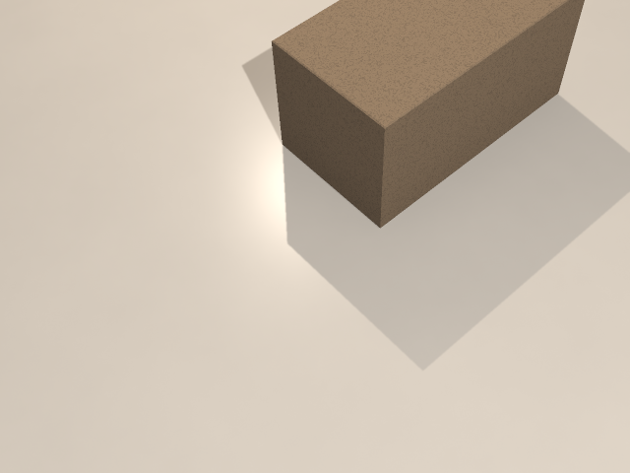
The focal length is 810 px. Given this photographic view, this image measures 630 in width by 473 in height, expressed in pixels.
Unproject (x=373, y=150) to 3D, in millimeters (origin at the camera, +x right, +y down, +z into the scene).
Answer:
(35, -52, 493)

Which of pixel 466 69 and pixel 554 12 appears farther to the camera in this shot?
pixel 554 12

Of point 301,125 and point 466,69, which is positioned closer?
point 466,69

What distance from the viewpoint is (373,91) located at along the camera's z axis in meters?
0.485

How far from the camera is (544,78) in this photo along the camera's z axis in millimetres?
579

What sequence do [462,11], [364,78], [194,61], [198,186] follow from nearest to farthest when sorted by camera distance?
1. [364,78]
2. [462,11]
3. [198,186]
4. [194,61]

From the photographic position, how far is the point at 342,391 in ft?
1.574

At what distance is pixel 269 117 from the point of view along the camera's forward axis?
2.005 ft

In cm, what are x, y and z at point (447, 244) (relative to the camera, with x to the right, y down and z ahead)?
(8.8, 0.6, 53.8)

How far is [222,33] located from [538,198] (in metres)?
0.290

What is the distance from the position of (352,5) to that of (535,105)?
16.2cm

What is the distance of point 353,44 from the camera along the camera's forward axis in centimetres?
50.9

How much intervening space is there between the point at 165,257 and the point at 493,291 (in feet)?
0.705

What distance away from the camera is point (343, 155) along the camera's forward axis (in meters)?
0.528

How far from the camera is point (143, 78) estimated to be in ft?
2.104

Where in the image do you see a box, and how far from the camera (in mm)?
[413,89], 485 mm

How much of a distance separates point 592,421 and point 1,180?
1.402ft

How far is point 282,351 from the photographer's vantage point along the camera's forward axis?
1.630 feet
